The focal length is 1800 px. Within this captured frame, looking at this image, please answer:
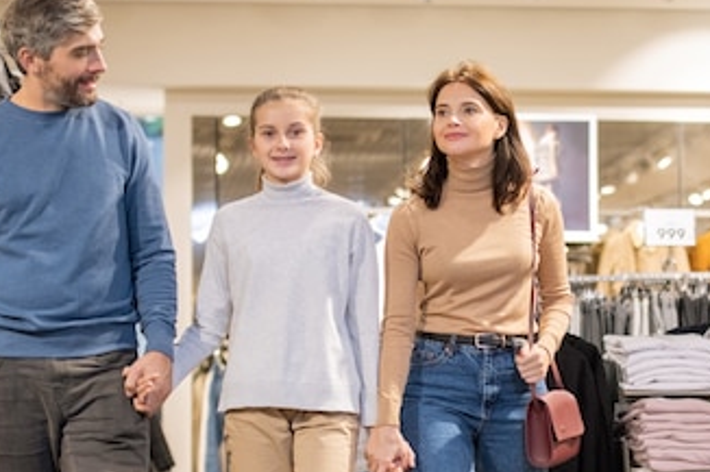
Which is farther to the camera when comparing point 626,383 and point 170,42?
point 170,42

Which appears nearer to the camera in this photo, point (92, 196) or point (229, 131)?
point (92, 196)

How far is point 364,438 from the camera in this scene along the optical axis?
4105 millimetres

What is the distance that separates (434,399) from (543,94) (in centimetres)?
774

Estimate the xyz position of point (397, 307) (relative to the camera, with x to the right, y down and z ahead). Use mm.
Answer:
(93, 157, 3943)

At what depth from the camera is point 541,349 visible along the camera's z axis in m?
3.98

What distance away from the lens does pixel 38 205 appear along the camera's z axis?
3.85 metres

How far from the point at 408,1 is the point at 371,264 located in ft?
24.1

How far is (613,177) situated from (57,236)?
8.19 meters

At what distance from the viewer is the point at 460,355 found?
3.93 m

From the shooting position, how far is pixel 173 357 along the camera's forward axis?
12.6ft

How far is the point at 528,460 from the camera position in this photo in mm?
3922

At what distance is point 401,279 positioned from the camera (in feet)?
13.1

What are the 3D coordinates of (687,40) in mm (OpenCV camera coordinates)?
(2119, -1254, 11439)

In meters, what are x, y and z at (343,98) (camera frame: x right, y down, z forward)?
(-0.07, -0.88, 11.58)

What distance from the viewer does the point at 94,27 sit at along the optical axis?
392cm

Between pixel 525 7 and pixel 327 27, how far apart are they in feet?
4.12

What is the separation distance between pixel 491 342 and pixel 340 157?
7943mm

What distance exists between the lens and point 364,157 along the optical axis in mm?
11809

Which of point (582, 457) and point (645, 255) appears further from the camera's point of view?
point (645, 255)

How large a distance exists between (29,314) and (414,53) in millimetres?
7782

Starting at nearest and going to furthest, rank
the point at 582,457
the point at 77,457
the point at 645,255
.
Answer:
the point at 77,457, the point at 582,457, the point at 645,255

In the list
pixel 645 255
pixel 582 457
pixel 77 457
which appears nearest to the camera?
pixel 77 457
